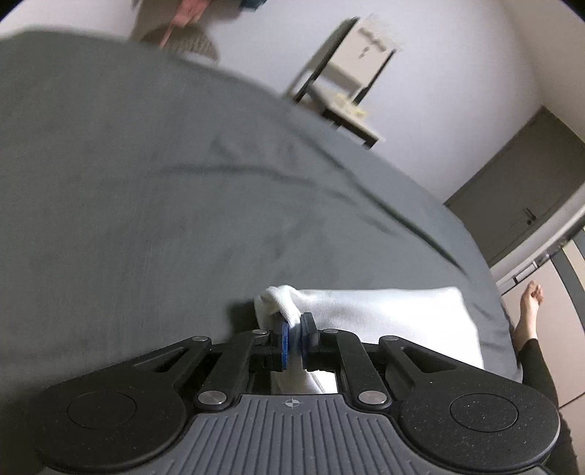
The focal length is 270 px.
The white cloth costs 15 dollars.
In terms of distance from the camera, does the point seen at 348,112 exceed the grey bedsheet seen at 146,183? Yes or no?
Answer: yes
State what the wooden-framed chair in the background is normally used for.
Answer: It is normally used for sitting on.
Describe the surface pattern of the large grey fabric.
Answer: Plain, with no print
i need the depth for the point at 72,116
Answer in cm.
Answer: The depth is 15.2 centimetres.
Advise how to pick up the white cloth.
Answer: Pinch a raised fold gently
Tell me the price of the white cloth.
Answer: 15 dollars
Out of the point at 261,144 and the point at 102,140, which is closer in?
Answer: That would be the point at 102,140.
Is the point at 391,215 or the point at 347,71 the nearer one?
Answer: It's the point at 391,215.
